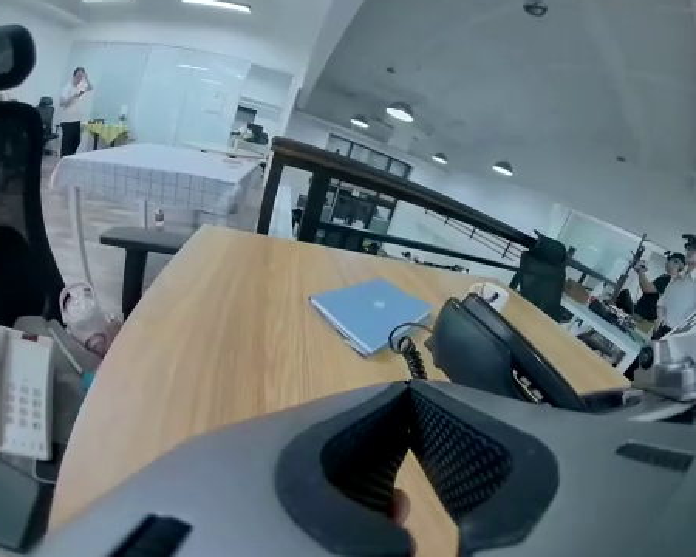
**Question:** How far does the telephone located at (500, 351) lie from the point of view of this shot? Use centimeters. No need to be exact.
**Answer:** The depth is 12 centimeters.

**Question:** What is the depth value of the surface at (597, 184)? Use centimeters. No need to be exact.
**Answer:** 279 centimeters from the camera.

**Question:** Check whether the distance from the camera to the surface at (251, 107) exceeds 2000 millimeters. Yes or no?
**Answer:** yes

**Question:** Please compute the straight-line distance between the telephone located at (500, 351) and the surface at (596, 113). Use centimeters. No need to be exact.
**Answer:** 458 centimeters or so.

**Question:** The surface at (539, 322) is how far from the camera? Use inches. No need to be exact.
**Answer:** Its depth is about 25 inches.

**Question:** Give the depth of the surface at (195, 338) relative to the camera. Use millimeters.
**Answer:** Roughly 281 millimeters from the viewpoint.

